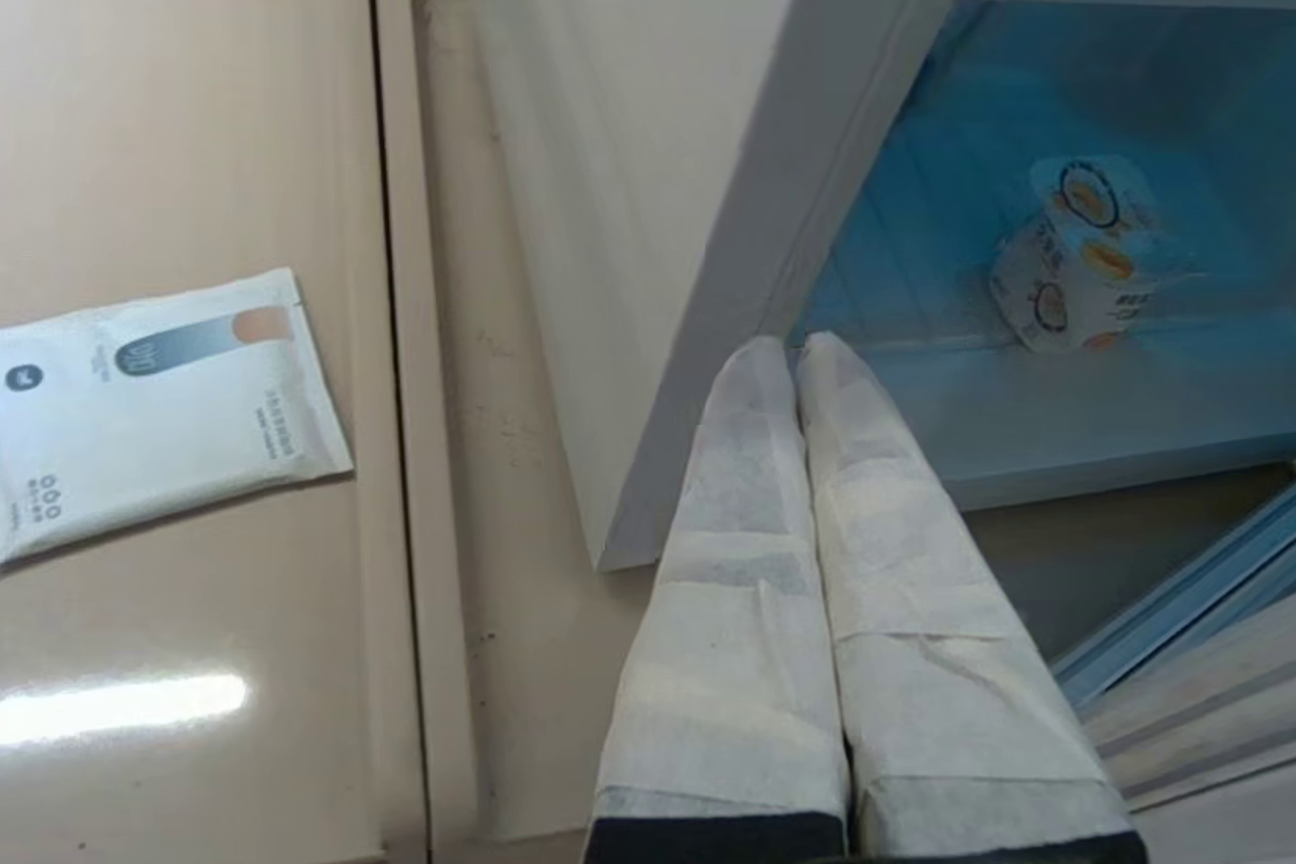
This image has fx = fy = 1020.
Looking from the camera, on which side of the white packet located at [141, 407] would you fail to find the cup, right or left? left
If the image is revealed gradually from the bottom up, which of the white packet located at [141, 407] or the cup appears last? the cup
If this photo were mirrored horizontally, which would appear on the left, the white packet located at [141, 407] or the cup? the cup
